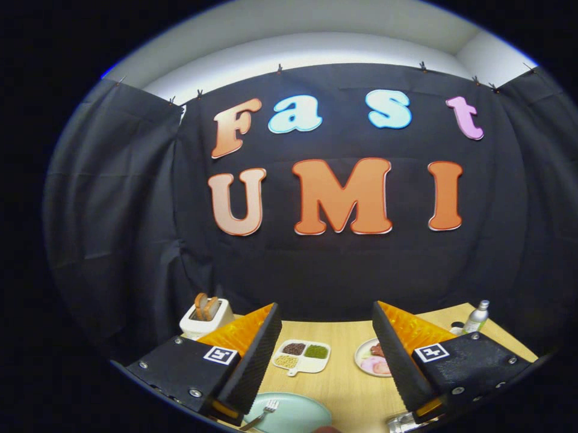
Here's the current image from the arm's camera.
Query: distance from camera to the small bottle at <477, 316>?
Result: 27.5 cm
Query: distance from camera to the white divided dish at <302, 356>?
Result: 44.7 cm
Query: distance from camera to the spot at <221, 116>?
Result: 79.6 cm
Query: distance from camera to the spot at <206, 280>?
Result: 92.3 cm
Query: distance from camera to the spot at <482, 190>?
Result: 48.9 cm
